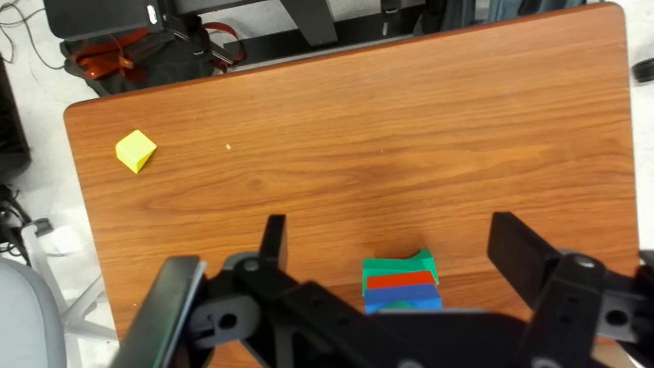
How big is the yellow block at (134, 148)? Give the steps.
True size: about 3.8 cm
Edges: (123, 163), (145, 136)
Size in the image = sqrt((145 - 123)^2 + (163 - 136)^2) = 35 px
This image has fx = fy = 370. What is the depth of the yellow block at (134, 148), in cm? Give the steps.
Depth = focal length * true size / size in the image = 370 * 3.8 / 35 = 40.2 cm
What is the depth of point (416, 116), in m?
0.39
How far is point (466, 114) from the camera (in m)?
0.38
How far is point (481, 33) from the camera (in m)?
0.37
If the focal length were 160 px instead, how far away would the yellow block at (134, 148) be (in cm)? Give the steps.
Depth = focal length * true size / size in the image = 160 * 3.8 / 35 = 17.4 cm
